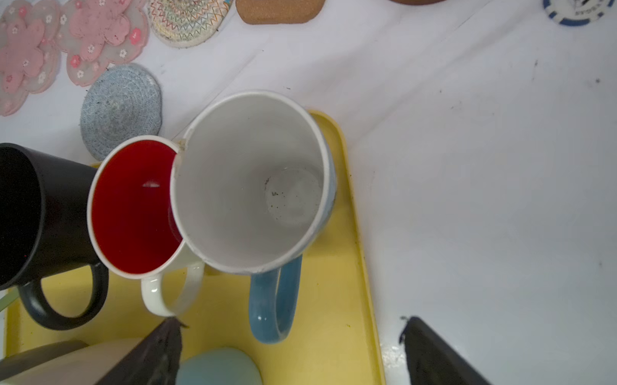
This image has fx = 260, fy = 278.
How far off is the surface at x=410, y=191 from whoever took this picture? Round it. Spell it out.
Eight inches
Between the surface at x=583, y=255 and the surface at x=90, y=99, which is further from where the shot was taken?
The surface at x=90, y=99
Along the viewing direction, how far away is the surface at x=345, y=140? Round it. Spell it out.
Nine inches
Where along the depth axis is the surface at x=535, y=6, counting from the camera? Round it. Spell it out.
Eight inches
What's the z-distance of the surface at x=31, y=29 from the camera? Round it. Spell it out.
Twelve inches
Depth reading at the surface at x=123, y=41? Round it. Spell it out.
Eleven inches
